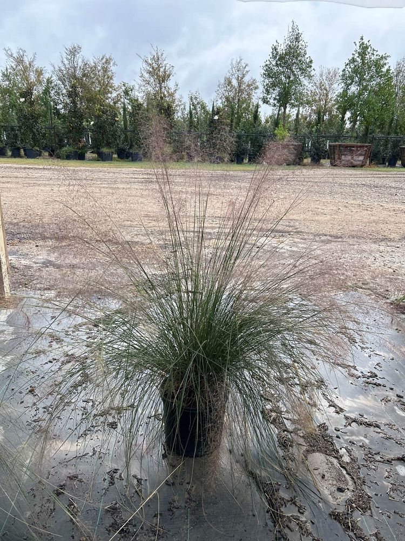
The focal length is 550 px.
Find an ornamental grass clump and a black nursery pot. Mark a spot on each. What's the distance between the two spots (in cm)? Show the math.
Ornamental grass clump: pixel (207, 328), depth ≈ 238.4 cm
Black nursery pot: pixel (191, 428), depth ≈ 240.3 cm
Difference across the image ≈ 44.7 cm
Depth difference = 240.3 − 238.4 = 1.9 cm
Distance = √(difference across the image² + depth difference²) = √(44.7² + 1.9²) = 44.7 cm
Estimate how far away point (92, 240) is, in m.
2.766
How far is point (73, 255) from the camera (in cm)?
269.4
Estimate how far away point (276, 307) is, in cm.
246.8
